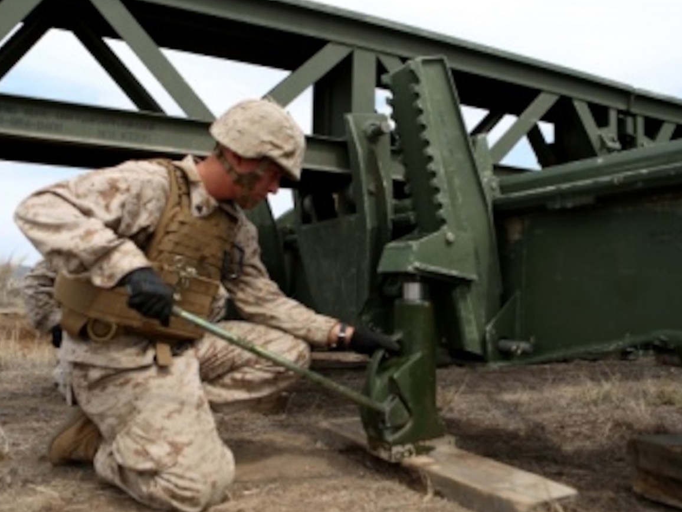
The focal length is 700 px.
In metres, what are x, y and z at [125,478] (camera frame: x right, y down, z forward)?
(-0.85, 0.88, 2.76)

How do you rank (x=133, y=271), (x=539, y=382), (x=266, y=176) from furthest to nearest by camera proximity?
1. (x=539, y=382)
2. (x=266, y=176)
3. (x=133, y=271)

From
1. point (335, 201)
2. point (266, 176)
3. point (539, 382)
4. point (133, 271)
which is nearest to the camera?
point (133, 271)

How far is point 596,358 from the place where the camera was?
2.94 m

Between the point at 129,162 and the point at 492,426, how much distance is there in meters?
2.66

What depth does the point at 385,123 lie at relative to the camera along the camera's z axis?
356 cm

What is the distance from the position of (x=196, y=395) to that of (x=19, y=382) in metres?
3.71

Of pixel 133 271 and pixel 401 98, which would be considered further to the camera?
pixel 401 98

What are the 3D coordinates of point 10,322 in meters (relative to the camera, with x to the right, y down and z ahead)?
(-5.16, 1.04, 10.91)

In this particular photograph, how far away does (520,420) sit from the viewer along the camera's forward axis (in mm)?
4388

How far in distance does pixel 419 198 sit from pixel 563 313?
2.56 feet

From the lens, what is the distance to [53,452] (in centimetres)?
321

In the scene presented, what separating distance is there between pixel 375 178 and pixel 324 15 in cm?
119

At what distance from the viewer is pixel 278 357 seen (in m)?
2.89

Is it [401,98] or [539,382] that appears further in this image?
[539,382]

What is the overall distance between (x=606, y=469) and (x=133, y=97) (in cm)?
330

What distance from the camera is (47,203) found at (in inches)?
106

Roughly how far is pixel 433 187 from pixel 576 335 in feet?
2.76

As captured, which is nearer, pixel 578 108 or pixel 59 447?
pixel 59 447

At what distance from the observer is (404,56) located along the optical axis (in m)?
4.36

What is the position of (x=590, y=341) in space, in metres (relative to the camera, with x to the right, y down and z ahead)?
(0.96, 0.33, 2.71)

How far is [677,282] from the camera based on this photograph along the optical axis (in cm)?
242

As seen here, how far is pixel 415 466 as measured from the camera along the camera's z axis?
297 centimetres
